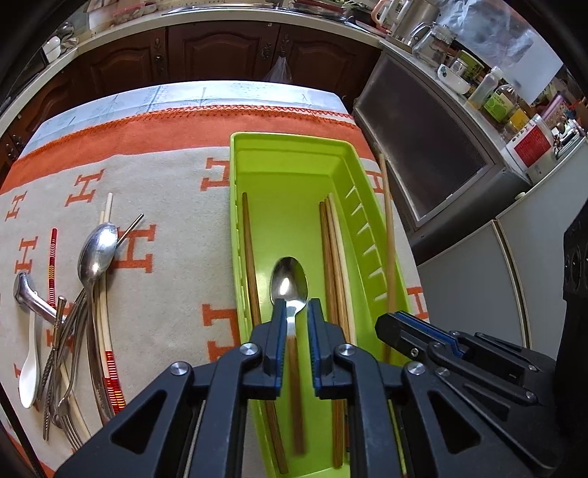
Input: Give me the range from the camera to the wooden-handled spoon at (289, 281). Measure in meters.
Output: 0.168 meters
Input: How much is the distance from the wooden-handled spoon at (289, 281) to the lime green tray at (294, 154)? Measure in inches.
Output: 4.8 inches
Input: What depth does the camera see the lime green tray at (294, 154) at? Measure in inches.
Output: 8.1 inches
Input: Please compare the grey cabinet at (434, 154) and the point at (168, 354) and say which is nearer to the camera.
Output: the point at (168, 354)
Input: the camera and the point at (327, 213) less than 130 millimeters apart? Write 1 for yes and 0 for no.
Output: 0
